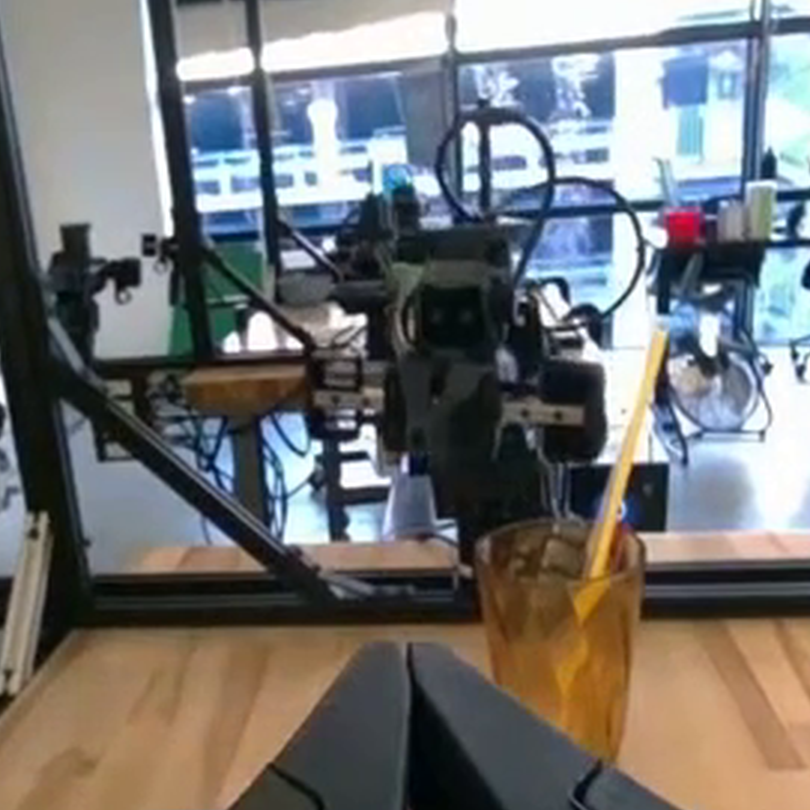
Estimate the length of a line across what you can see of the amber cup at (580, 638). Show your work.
Physical size ≈ 7.7 cm
Edges: (484, 627), (633, 645)
Apparent size = √((633 − 484)² + (645 − 627)²) = 150 px
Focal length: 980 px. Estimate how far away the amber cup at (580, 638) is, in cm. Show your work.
Distance from the camera = focal length × physical size ÷ apparent size = 980 × 7.7 ÷ 150 = 50.3 cm
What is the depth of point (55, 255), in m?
1.927
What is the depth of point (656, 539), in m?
0.930
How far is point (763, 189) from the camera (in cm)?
374.5
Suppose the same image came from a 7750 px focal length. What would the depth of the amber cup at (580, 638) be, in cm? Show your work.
Distance from the camera = focal length × physical size ÷ apparent size = 7750 × 7.7 ÷ 150 = 397.8 cm
